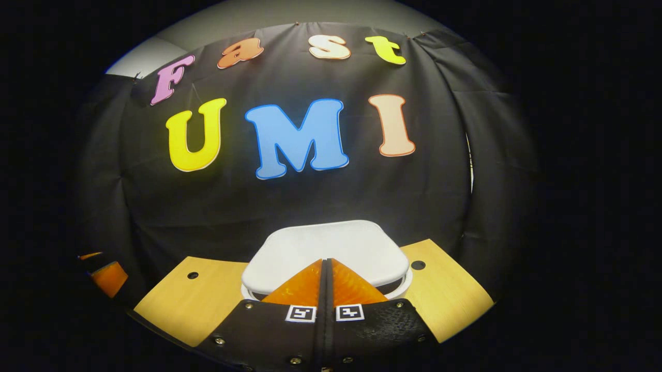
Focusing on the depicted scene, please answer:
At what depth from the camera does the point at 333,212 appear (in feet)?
1.806

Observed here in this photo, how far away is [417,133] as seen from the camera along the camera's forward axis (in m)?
0.531

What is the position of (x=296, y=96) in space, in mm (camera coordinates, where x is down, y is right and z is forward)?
(-356, -98, 463)

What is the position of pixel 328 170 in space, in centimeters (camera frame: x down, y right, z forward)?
(-7.4, 0.9, 52.2)

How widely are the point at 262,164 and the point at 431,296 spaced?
2.281ft

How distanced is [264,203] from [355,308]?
501 millimetres

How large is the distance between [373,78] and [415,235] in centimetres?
75.3

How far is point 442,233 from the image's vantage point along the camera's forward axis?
0.625 meters

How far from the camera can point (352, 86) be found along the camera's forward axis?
0.476 m

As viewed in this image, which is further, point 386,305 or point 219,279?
point 219,279

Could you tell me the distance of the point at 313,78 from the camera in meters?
0.455

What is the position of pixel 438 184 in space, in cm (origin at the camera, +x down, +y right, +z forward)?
(-2.9, 47.7, 57.6)

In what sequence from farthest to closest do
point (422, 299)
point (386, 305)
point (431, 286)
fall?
point (431, 286)
point (422, 299)
point (386, 305)

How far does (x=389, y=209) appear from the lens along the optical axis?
1.895 ft

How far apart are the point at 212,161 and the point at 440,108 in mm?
948

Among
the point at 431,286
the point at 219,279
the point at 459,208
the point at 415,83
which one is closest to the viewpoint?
the point at 431,286

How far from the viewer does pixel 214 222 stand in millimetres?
498

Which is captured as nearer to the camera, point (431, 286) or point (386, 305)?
point (386, 305)

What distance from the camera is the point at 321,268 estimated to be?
128 mm

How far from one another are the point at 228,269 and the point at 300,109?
681mm

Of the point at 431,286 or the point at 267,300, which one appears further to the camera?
the point at 431,286

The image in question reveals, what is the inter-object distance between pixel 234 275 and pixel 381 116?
817mm

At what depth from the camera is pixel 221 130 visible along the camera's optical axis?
0.448 metres
